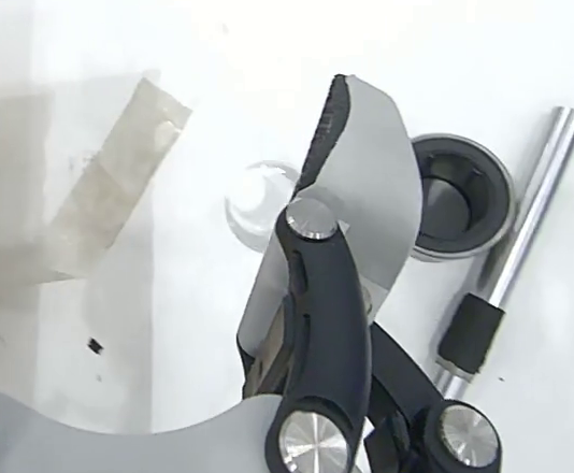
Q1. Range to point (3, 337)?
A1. 0.35 m

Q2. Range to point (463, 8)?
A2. 0.31 m

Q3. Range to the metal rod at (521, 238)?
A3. 0.29 m

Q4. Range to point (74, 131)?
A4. 0.35 m

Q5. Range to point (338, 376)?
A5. 0.08 m

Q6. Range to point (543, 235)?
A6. 0.30 m

